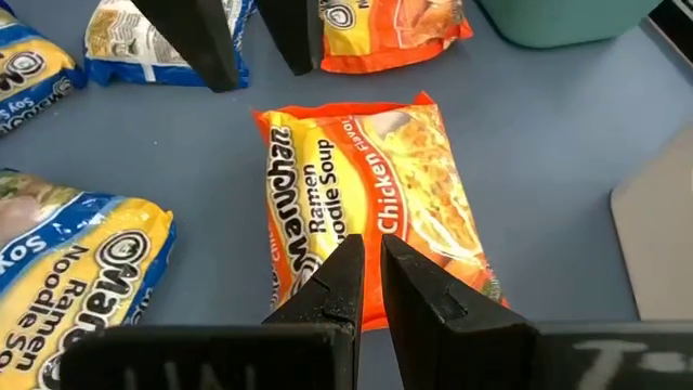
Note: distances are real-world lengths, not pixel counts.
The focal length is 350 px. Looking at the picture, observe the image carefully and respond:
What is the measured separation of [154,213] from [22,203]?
64 millimetres

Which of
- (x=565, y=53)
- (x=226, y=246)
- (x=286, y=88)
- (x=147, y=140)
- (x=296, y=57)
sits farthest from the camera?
(x=565, y=53)

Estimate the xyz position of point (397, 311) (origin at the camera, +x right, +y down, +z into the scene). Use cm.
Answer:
(1.3, 2.8, 8.4)

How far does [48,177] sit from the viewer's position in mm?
214

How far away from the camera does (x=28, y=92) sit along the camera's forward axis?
0.224m

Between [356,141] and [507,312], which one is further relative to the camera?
[356,141]

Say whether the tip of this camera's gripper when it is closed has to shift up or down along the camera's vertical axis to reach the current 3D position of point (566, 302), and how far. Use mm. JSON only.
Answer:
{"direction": "down", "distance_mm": 41}

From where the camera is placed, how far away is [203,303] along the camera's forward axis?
182mm

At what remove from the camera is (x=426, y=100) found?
8.54 inches

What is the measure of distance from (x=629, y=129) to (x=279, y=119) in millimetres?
244

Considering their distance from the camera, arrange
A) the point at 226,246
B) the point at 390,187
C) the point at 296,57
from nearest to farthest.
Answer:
the point at 296,57 → the point at 390,187 → the point at 226,246

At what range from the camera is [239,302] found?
18.3 centimetres

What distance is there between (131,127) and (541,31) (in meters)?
0.301

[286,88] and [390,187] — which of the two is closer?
[390,187]

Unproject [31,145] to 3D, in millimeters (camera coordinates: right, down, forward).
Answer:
(-201, -31, 224)

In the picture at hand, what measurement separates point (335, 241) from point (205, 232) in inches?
3.37

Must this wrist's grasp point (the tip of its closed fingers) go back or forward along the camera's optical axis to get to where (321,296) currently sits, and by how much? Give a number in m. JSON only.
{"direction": "back", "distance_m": 0.042}

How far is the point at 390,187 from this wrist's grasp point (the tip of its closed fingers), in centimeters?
7.2

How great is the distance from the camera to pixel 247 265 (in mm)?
193

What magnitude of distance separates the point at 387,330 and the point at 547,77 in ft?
0.744

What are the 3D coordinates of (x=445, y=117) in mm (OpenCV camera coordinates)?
(71, -53, 246)

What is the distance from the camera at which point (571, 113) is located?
0.829 ft

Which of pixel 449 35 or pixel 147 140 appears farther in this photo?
pixel 449 35

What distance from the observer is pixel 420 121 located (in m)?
0.202

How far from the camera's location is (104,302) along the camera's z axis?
0.156 meters

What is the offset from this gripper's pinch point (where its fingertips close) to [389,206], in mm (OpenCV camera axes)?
(11, -12, 61)

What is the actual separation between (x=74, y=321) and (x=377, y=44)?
0.765 ft
